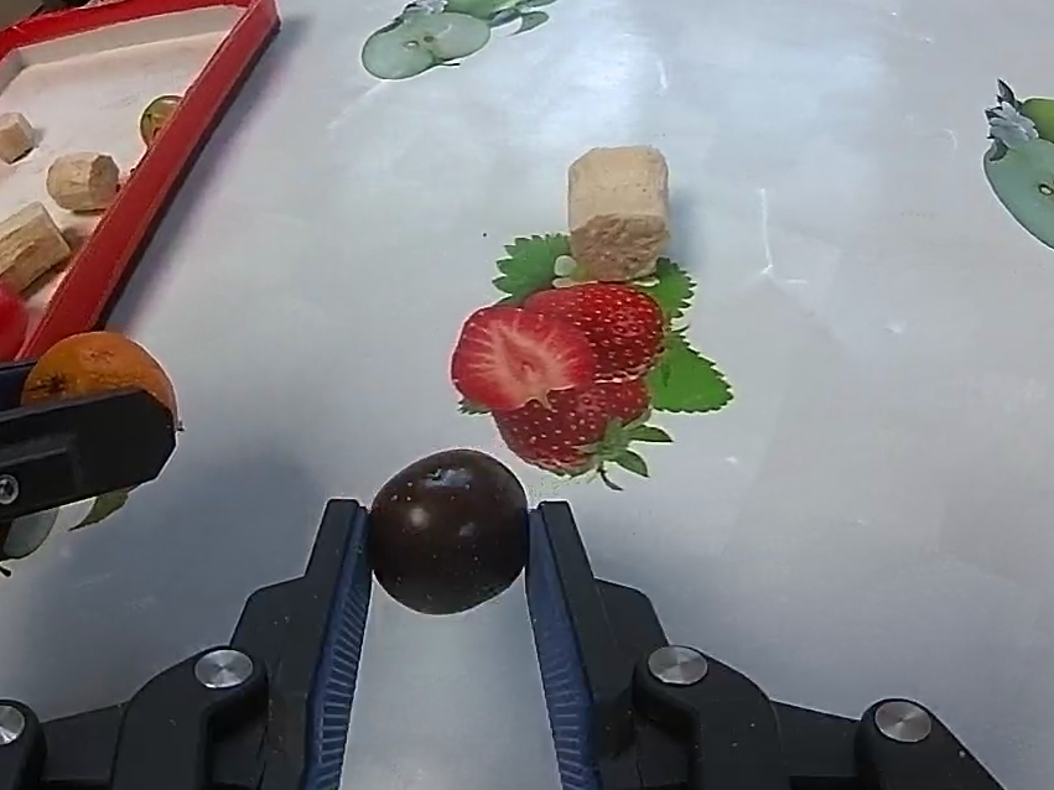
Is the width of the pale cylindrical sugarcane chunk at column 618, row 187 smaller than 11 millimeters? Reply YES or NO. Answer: NO
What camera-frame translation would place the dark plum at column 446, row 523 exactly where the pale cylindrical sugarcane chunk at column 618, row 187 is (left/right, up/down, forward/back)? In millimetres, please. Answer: Right 47 millimeters, up 67 millimeters, forward 86 millimeters
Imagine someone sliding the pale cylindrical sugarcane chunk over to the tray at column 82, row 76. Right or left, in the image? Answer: Left
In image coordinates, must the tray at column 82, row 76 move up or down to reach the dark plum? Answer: Down
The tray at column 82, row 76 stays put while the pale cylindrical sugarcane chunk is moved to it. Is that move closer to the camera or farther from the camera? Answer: Farther
